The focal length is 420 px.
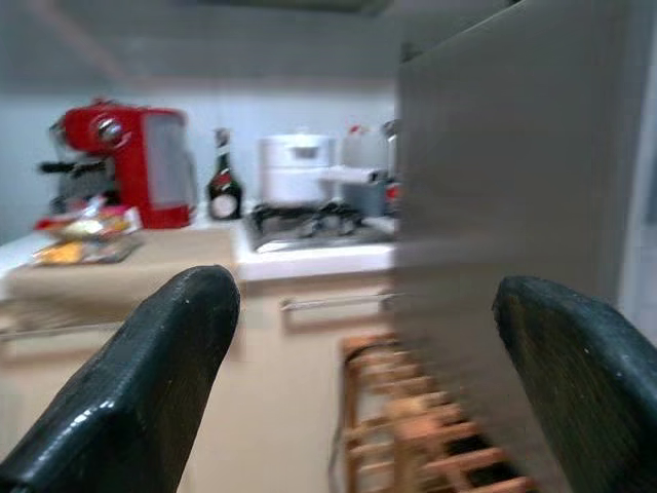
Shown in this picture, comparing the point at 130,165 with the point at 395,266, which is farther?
the point at 130,165

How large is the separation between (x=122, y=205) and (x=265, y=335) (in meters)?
0.470

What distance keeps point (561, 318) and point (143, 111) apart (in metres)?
0.961

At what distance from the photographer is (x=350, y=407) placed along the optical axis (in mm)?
769

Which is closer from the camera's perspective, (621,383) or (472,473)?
(621,383)

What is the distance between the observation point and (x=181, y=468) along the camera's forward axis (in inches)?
2.85

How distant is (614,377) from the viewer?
2.39 inches

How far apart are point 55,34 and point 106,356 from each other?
1.224 metres

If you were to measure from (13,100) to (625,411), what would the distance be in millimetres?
1285

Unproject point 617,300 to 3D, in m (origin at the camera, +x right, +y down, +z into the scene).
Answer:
(0.220, 0.042, 0.314)

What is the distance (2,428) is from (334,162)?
0.781 meters

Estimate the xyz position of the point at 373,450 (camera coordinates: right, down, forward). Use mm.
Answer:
(79, 382, 767)

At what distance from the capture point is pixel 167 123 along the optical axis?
0.907m

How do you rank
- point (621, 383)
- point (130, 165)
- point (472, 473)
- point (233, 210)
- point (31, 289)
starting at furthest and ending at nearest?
point (233, 210)
point (130, 165)
point (31, 289)
point (472, 473)
point (621, 383)

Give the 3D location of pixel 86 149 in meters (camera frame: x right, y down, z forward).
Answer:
(-0.515, -0.203, 0.868)

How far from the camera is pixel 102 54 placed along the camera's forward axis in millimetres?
1014

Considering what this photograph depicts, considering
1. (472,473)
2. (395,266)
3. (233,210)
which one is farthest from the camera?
(233,210)

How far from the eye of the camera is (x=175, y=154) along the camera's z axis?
931 mm

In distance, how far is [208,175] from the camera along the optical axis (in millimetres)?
1146

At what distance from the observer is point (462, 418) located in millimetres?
557

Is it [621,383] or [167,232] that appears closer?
[621,383]

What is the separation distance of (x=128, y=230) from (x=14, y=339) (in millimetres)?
248

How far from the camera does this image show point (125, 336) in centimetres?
6.6
